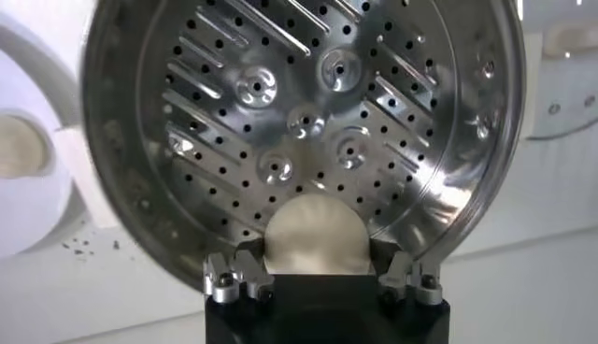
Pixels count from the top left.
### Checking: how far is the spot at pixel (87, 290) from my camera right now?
47.9 centimeters.

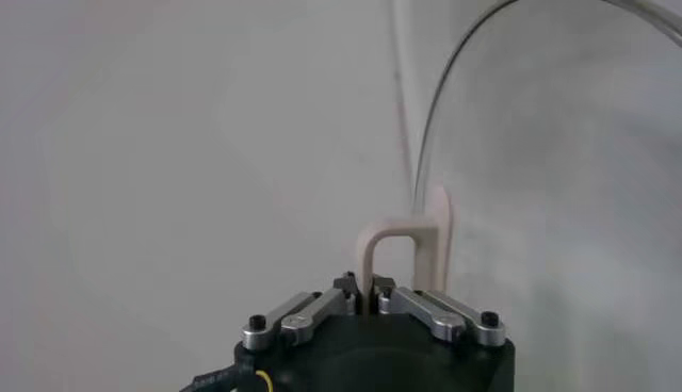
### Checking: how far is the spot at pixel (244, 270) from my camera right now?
53.1 centimeters.

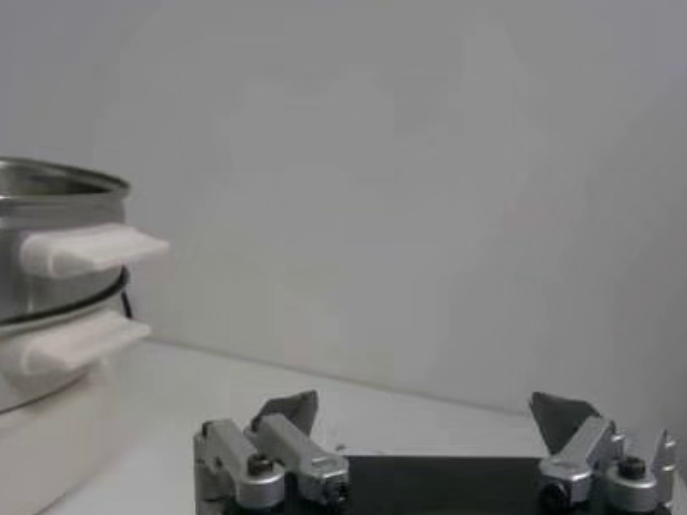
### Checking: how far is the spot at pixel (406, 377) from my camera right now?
66.7 centimeters.

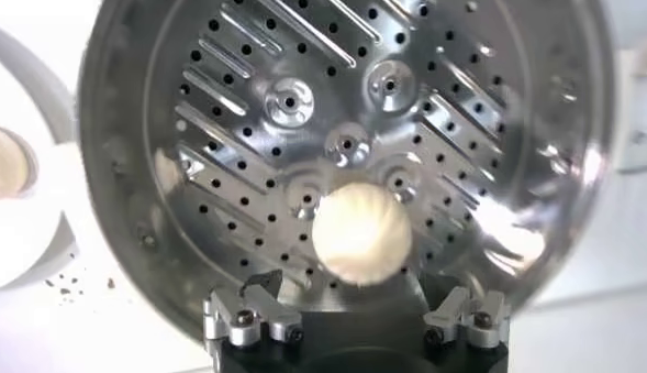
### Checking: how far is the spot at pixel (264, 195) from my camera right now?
27.8 centimeters.

